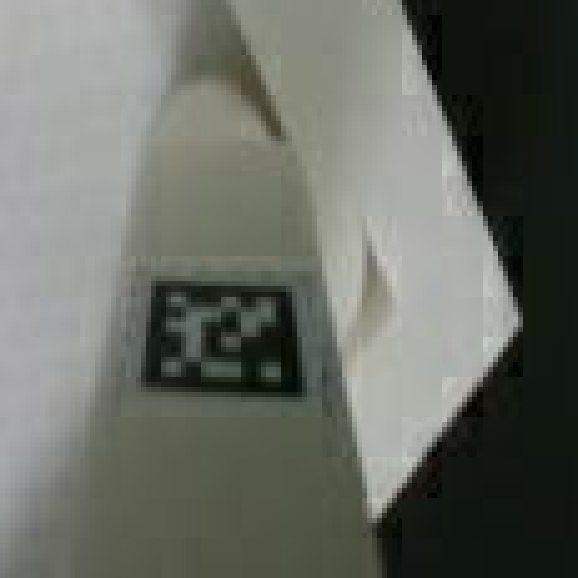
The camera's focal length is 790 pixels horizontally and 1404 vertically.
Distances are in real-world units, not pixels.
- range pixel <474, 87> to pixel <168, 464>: 0.129 meters
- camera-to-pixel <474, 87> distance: 0.196 meters
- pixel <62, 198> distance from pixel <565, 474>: 0.135 meters
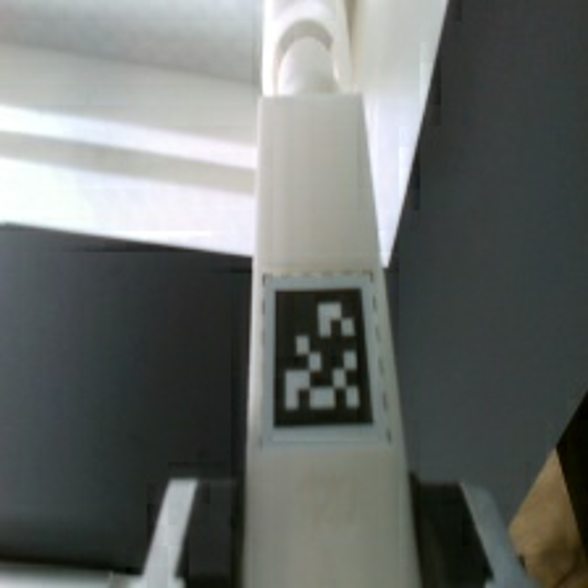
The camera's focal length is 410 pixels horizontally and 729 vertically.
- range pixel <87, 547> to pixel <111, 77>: 0.298 meters
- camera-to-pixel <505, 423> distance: 0.300 meters
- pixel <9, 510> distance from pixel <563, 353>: 0.430 meters
